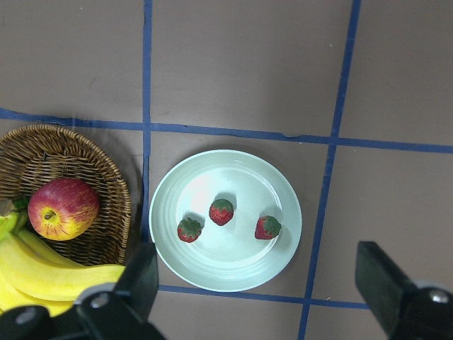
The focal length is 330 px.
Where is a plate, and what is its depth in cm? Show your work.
Position in the image: (227, 260)
Opposite edges: (149, 220), (301, 220)
Span in pixels = 301 - 149 = 152 px
Real span ≈ 19.7 cm
Distance from the camera = focal length × real span / span in pixels = 330 × 19.7 / 152 = 42.8 cm
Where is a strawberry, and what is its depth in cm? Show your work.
Position in the image: (221, 209)
Opposite edges: (212, 202), (230, 220)
Span in pixels = √((230 - 212)² + (220 - 202)²) = 25 px
Real span ≈ 3.1 cm
Distance from the camera = focal length × real span / span in pixels = 330 × 3.1 / 25 = 40.9 cm
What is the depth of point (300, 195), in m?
0.438
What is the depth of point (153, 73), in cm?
40.7
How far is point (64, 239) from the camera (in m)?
0.398
